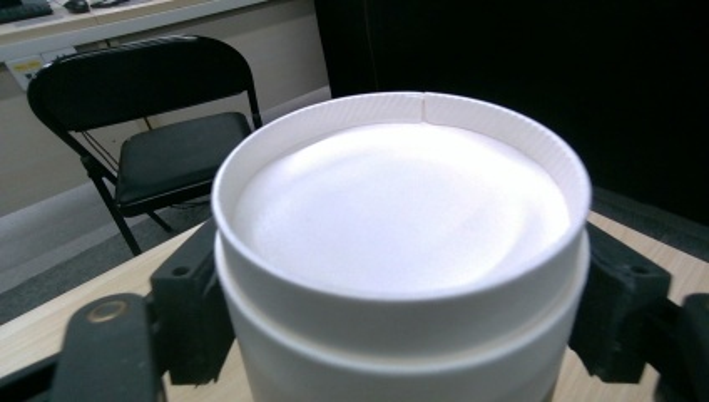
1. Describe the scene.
A dark gripper has its jaws on either side of a white, round, cup-like object above a light wooden table. Behind it on the left is a black folding chair, with part of a desk above it. The upper right of the background is mostly black.
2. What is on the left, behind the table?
It is a black folding chair with a padded seat.
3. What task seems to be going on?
Gripping something white and round
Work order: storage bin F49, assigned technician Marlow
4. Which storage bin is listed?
Bin F49
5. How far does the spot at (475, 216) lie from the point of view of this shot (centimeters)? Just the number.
7.5
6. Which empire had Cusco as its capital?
Cusco was the capital of the Inca Empire.
